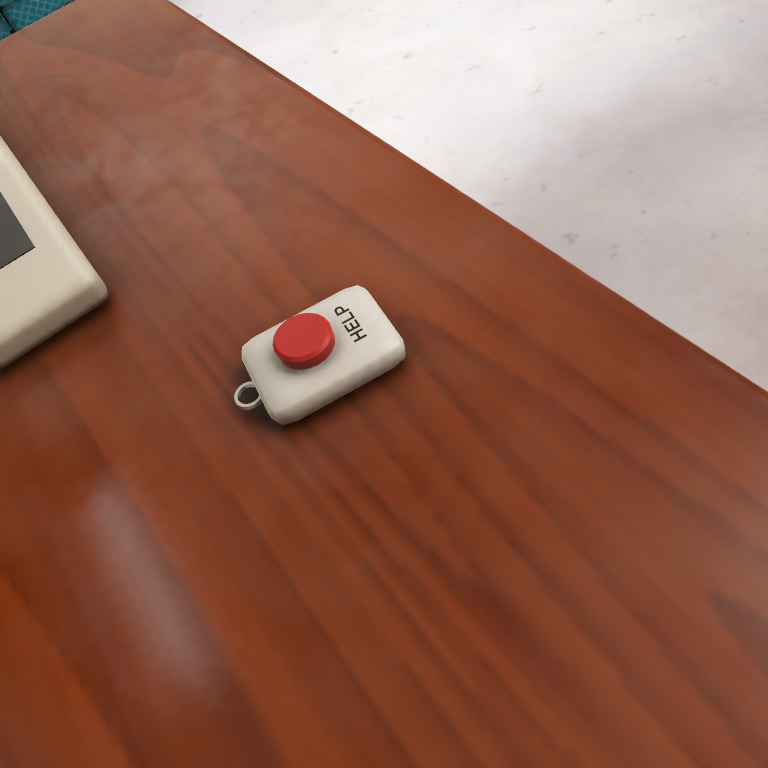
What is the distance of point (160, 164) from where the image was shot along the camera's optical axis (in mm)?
342

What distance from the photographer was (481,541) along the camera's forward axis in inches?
7.68

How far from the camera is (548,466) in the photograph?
20.4 cm

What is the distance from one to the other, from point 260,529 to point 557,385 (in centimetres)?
11.1

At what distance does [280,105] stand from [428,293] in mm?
167

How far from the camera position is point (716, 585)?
175 millimetres

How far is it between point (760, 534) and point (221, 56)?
0.38 meters

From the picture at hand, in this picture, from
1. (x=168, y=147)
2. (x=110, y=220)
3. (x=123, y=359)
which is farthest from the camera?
(x=168, y=147)

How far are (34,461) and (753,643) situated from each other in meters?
0.25

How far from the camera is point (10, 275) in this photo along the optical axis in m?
0.28

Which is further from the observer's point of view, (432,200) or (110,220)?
(110,220)

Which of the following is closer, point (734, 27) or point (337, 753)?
point (337, 753)

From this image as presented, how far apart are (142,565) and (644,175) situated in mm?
1358

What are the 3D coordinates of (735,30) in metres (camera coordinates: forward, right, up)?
(1.520, 0.832, 0.836)

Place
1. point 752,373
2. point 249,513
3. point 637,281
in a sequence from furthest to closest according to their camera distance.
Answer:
point 637,281 > point 752,373 > point 249,513

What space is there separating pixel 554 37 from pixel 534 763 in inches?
72.21

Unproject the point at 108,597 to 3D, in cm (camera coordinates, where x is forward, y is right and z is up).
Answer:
(21.0, -9.0, -7.0)

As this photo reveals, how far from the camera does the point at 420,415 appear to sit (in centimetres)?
22.4

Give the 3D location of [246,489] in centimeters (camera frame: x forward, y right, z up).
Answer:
(22.2, -4.7, -3.6)

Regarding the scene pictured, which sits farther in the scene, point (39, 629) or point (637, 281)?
point (637, 281)

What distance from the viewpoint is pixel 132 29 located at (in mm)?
438

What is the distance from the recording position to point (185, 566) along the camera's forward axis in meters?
0.21

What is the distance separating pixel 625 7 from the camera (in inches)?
65.47
